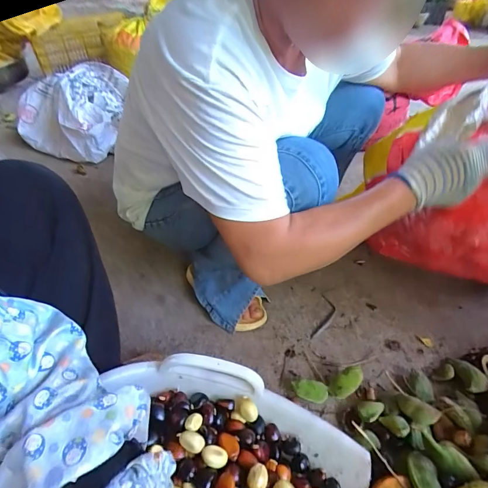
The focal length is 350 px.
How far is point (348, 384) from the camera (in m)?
0.618
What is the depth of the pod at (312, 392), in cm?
63.2
